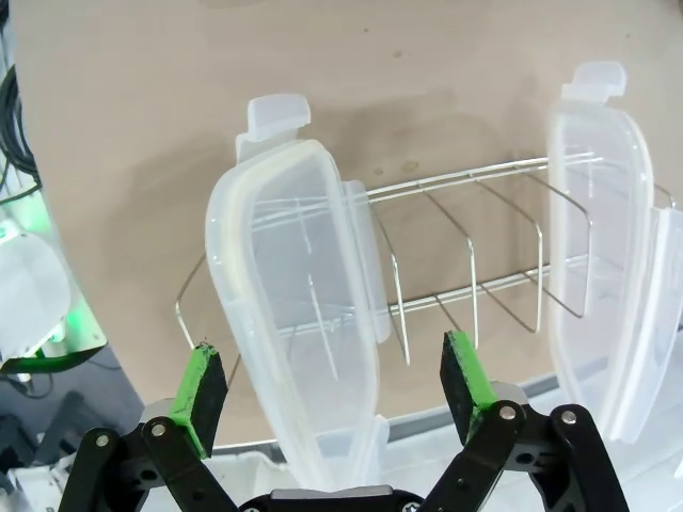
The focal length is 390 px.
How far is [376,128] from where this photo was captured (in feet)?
0.817

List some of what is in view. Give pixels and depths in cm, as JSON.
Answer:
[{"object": "rack", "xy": [470, 173], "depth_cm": 26.1}]

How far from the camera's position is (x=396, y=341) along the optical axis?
311 mm

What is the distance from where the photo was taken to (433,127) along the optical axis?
9.82 inches

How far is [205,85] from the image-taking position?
23.2 cm

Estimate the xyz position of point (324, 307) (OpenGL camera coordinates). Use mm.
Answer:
(-13, -33, -295)

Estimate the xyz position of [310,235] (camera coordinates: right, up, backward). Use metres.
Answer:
(-0.022, 0.021, -0.270)

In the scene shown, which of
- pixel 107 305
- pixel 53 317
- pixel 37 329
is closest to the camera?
pixel 107 305

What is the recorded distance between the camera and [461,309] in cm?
30.2

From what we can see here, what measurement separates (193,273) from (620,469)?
1477mm

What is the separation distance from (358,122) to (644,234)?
0.613ft

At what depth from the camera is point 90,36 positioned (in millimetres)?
208

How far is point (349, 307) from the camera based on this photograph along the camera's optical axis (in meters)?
0.294

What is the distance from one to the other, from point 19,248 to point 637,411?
59.5 cm

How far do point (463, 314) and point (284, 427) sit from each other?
203 mm

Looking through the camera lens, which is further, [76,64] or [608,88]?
[76,64]

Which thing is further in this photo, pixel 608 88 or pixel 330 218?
pixel 330 218

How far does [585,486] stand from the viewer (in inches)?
2.52
